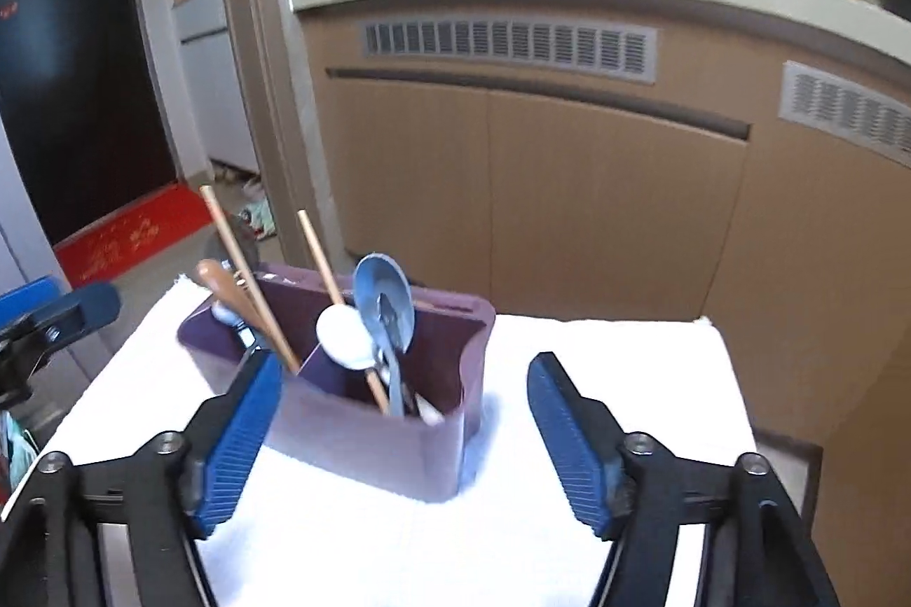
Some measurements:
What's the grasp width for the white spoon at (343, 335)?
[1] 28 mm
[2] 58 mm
[1] 28 mm
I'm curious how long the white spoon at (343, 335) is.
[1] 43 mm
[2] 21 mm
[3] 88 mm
[1] 43 mm
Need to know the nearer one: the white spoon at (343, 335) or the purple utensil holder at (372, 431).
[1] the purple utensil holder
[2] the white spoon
[1] the purple utensil holder
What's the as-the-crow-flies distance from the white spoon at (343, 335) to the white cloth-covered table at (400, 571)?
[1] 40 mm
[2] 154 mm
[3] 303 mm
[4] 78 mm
[2] 154 mm
